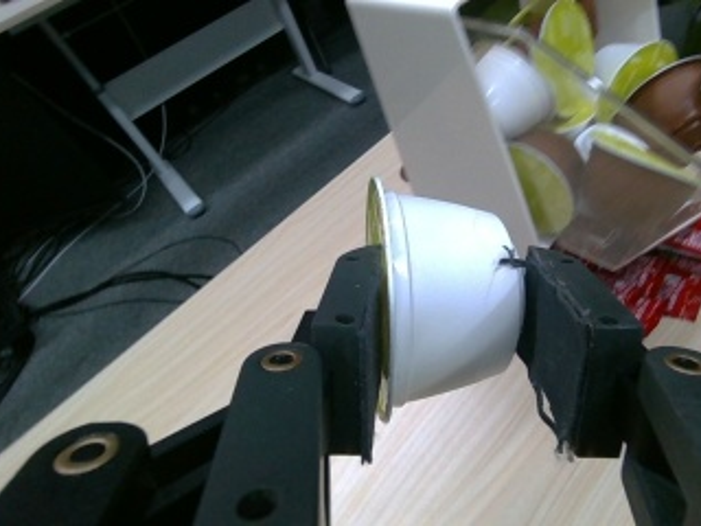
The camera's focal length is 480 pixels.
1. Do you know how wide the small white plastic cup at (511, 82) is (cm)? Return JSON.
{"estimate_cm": 2.2}
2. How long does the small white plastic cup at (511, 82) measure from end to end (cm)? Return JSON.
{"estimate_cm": 3.8}
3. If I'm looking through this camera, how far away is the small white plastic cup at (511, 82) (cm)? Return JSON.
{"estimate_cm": 19.3}
